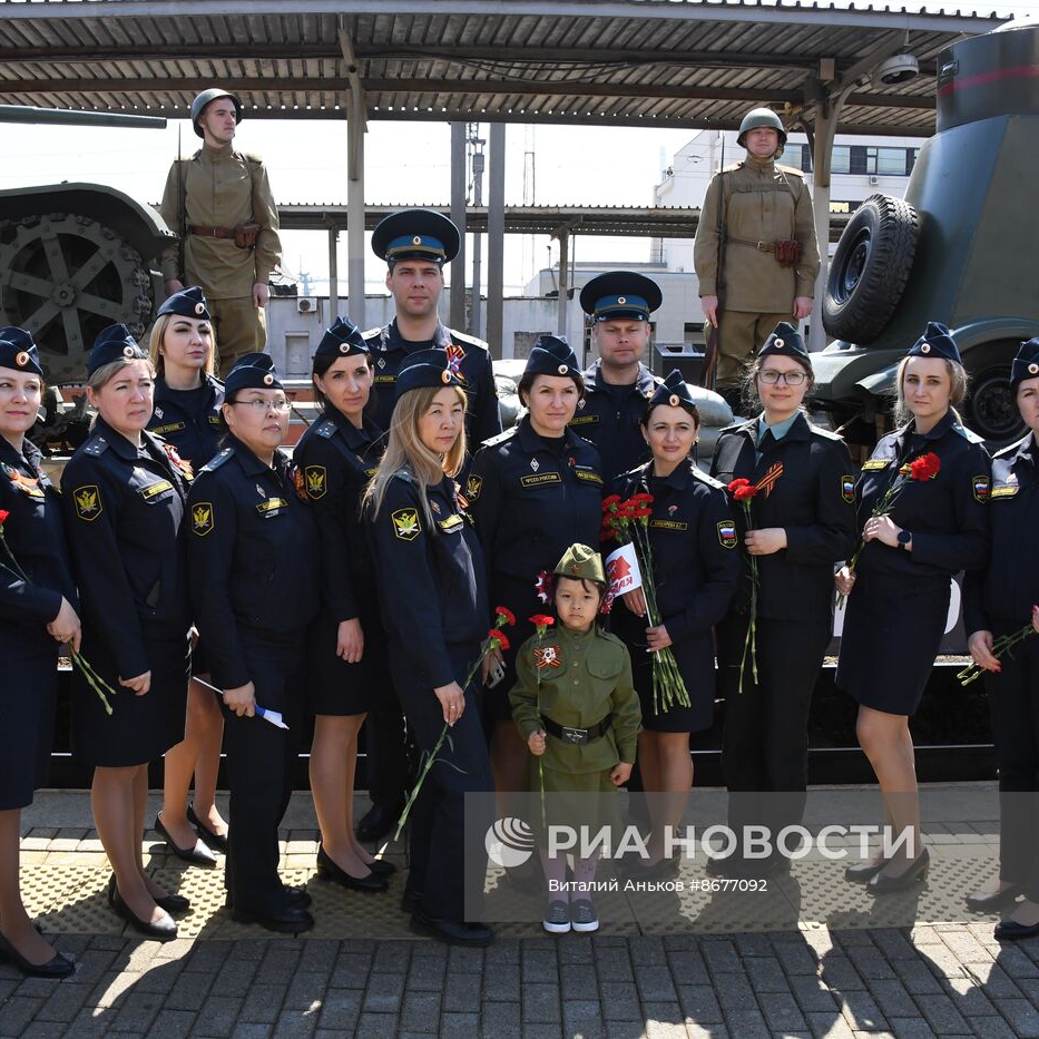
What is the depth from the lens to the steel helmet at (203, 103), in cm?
666.8
